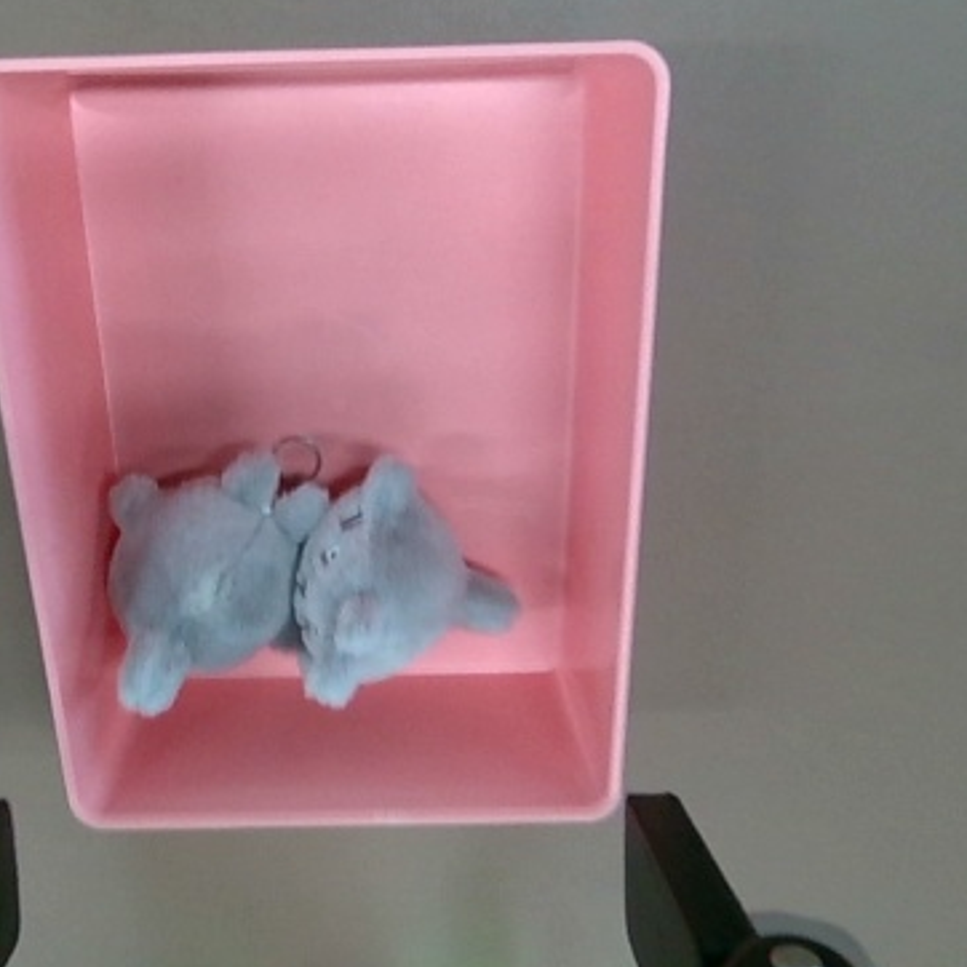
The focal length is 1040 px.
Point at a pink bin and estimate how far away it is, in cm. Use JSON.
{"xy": [367, 252], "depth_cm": 45.9}
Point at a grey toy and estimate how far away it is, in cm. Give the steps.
Position in the image: (207, 551)
Endpoints: (111, 594), (292, 573)
Span in pixels = sqrt((292 - 111)^2 + (594 - 573)^2) = 182 px
Actual span: about 8.1 cm
Distance = focal length * actual span / span in pixels = 1040 * 8.1 / 182 = 46.3 cm
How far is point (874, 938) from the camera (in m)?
0.611
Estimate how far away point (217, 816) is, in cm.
45.9
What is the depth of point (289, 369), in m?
0.482
